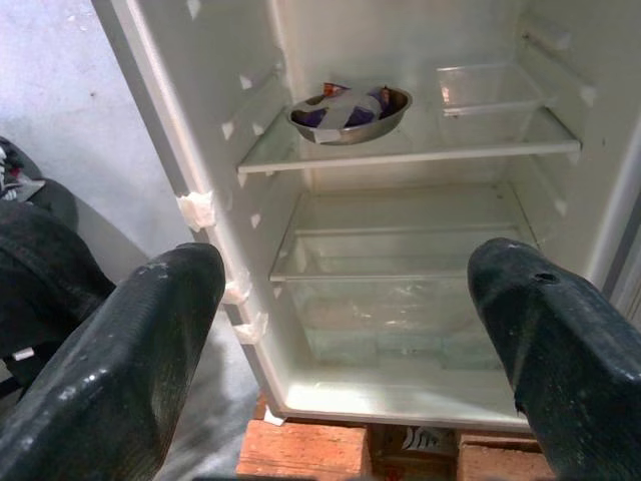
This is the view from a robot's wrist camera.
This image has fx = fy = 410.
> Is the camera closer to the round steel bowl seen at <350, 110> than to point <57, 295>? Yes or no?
Yes
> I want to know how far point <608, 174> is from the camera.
37.9cm from the camera.
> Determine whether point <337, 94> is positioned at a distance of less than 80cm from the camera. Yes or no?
Yes
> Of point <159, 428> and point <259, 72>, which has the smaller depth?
Point <159, 428> is closest.
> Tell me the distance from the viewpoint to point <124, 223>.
It's about 111.1cm away.
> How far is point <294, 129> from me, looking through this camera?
The depth is 59.3cm.
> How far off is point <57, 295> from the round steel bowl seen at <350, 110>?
It's about 60.7cm.
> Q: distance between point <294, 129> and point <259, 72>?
Around 9.7cm.
